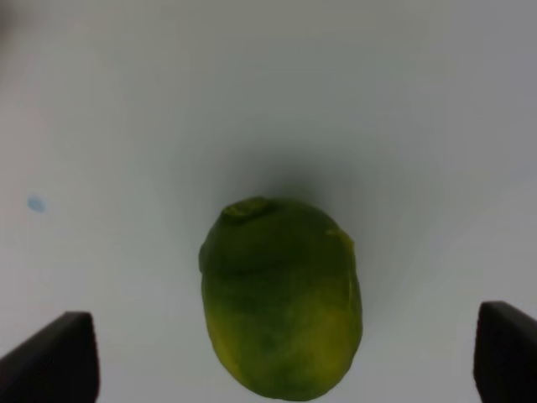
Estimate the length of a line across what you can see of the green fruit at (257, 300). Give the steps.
True size ≈ 5.7 cm
Edges: (204, 306), (358, 291)
Size in the image = sqrt((358 - 204)^2 + (306 - 291)^2) = 155 px
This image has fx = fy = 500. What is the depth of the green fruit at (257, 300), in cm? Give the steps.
Distance = focal length * true size / size in the image = 500 * 5.7 / 155 = 18.4 cm
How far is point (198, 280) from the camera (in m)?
0.233
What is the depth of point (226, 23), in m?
0.214
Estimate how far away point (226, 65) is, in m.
0.217
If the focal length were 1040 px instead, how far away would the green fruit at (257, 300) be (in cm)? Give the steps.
Distance = focal length * true size / size in the image = 1040 * 5.7 / 155 = 38.2 cm
